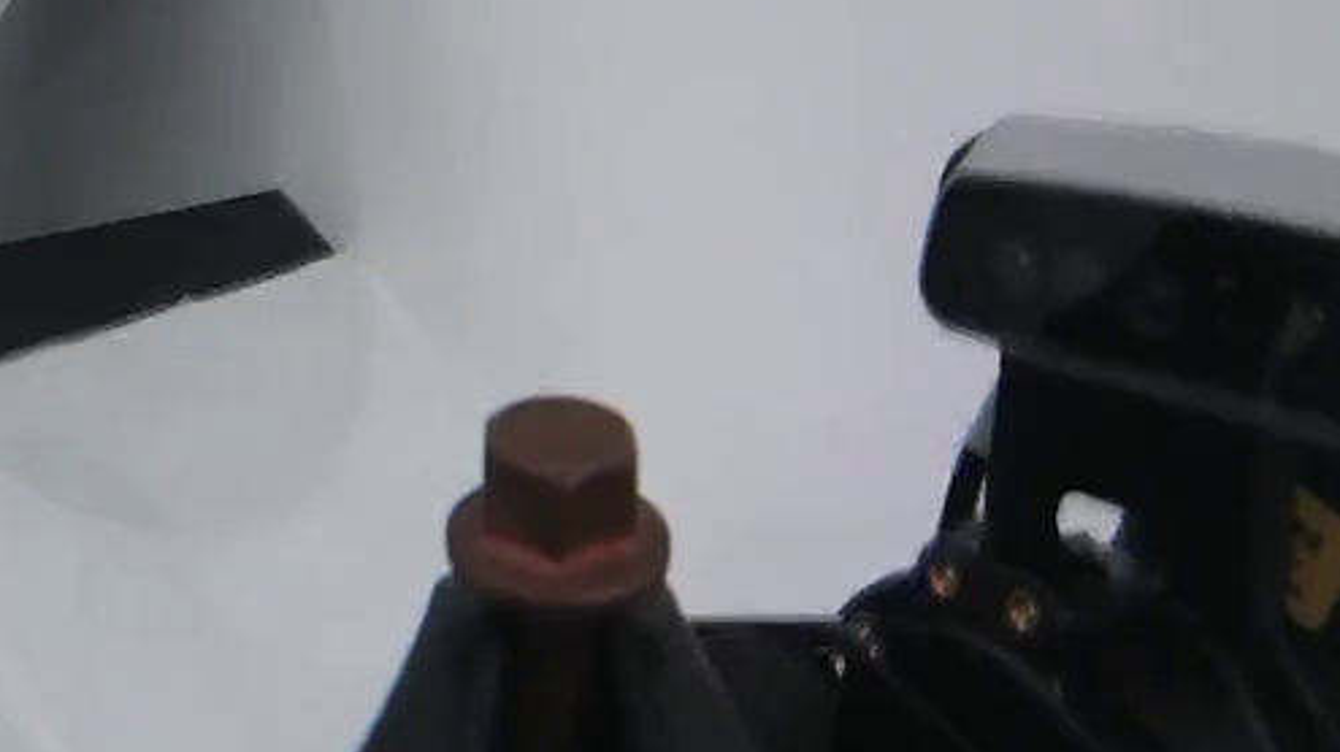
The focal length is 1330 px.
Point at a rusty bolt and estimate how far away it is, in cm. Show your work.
Position in the image: (559, 499)
Opposite edges: (559, 398), (559, 601)
Span in the image = 601 - 398 = 203 px
Actual span ≈ 1.6 cm
Distance = focal length · actual span / span in the image = 1330 · 1.6 / 203 = 10.5 cm
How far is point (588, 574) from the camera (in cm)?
10.5
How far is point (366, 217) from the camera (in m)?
0.607
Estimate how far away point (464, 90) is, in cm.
57.1
